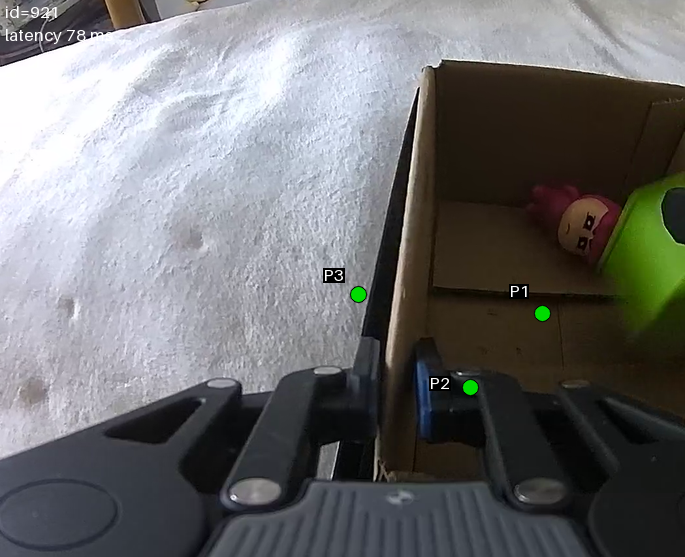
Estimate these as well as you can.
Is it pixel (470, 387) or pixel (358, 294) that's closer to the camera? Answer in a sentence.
Of the two, pixel (470, 387) and pixel (358, 294), the one nearest the camera is pixel (470, 387).
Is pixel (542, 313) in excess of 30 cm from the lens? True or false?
false
